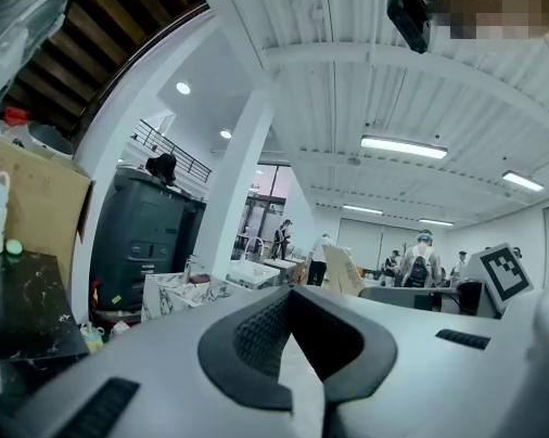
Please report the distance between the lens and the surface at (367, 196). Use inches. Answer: The camera is separated from the surface at (367, 196) by 171.5 inches.
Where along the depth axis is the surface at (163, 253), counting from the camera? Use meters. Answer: Measured from the camera, the surface at (163, 253) is 1.116 meters away.
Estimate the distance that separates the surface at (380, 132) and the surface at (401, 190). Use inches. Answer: Taking depth into account, the surface at (380, 132) and the surface at (401, 190) are 88.1 inches apart.
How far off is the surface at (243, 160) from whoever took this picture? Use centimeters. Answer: In this image, the depth of the surface at (243, 160) is roughly 133.7 centimeters.
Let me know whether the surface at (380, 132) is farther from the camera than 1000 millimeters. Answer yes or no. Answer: yes
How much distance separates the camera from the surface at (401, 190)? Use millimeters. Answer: The surface at (401, 190) is at a depth of 3359 millimeters.
